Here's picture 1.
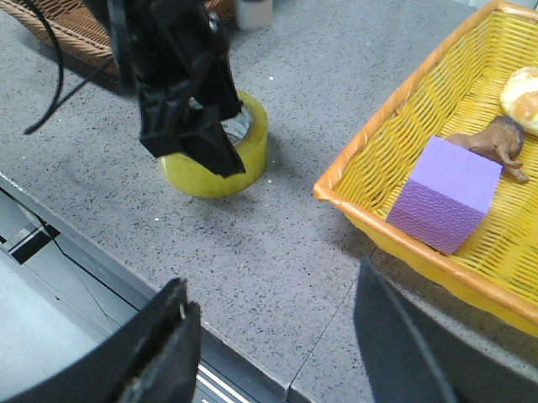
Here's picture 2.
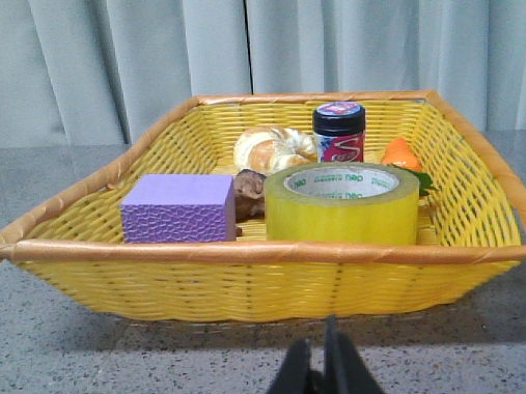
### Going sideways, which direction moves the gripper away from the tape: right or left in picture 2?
left

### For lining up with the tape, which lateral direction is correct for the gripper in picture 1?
left

